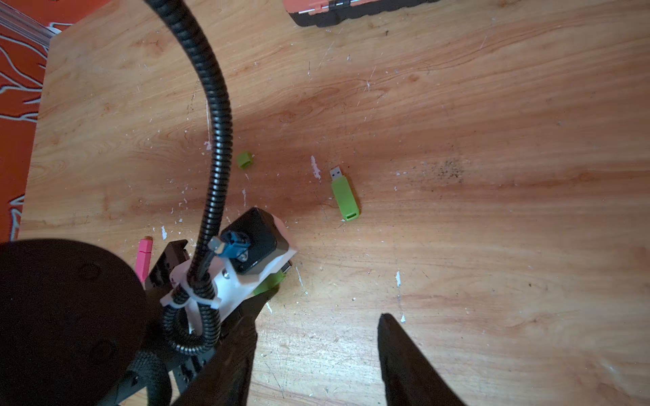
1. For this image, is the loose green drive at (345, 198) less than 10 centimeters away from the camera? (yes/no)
No
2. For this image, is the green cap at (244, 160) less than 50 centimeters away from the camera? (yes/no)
Yes
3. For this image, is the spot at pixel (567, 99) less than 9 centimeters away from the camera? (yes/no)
No
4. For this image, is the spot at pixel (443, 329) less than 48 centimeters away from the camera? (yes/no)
Yes
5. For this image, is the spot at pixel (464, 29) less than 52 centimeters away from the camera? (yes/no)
Yes
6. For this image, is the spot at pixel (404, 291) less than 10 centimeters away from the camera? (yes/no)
No
